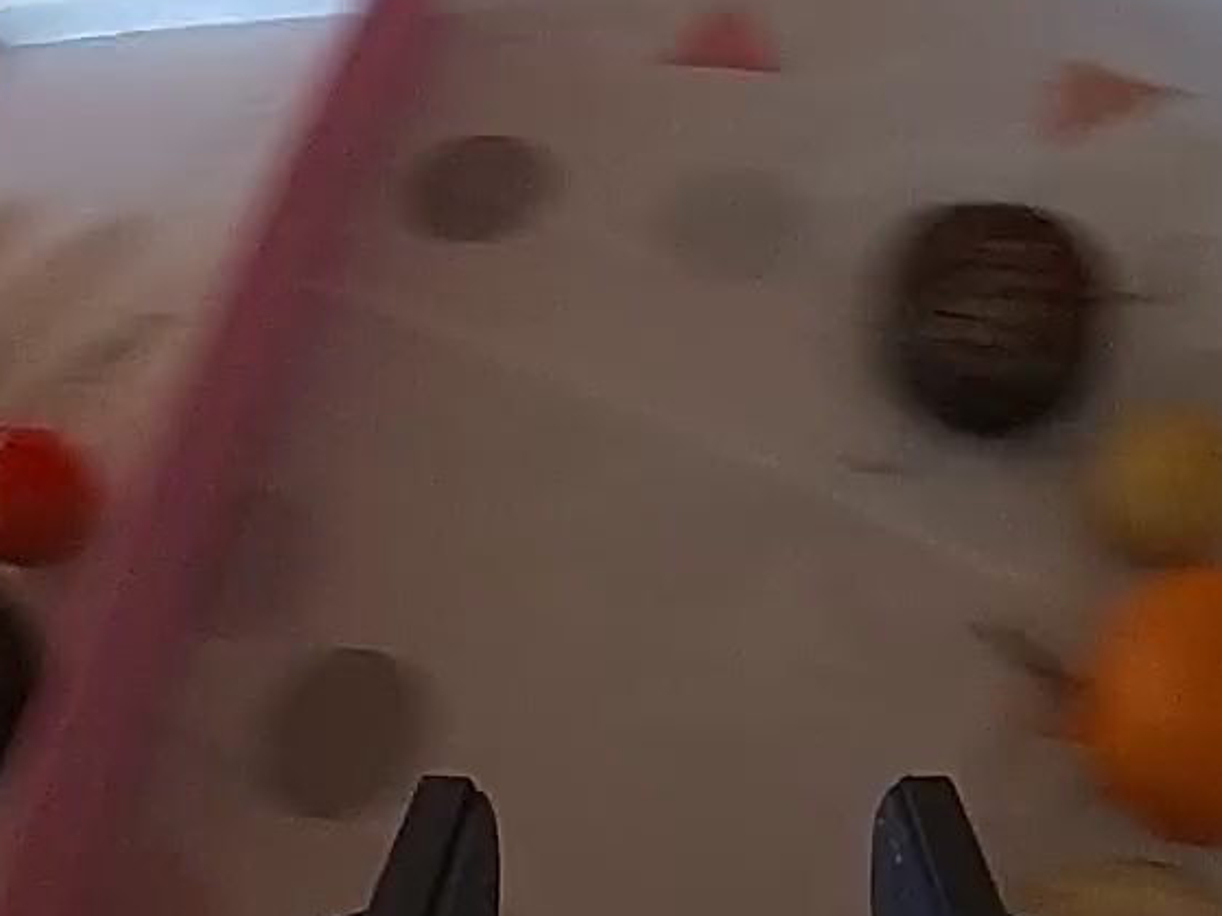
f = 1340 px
> Suppose the image is rotated so its right edge becomes the top edge. Would the dark fruit located at (x=995, y=296) be below or above the red tomato located at (x=12, y=492)?
above
> If a cloth is pulled across the picture starting from the left edge, which gets covered first: the dark fruit located at (x=995, y=296) or the red tomato located at (x=12, y=492)?
the red tomato
